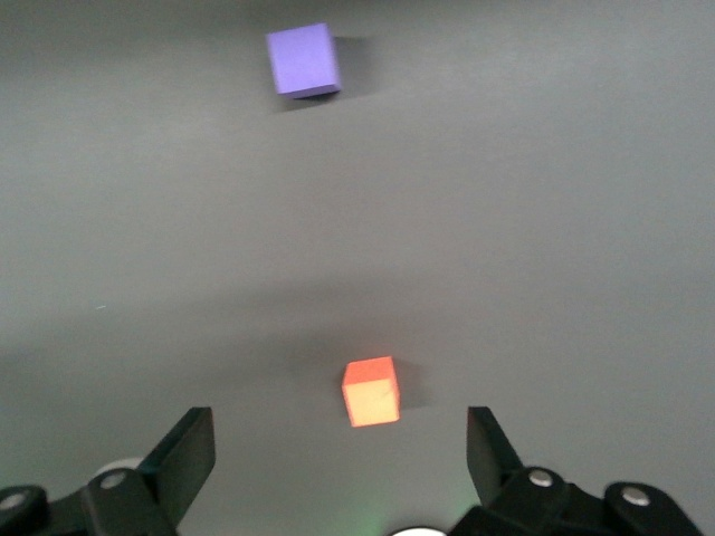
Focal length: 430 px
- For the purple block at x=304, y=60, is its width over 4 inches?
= no
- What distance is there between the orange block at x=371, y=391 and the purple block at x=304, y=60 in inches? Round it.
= 15
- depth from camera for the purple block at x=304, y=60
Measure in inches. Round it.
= 18
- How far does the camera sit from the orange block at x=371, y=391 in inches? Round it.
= 22
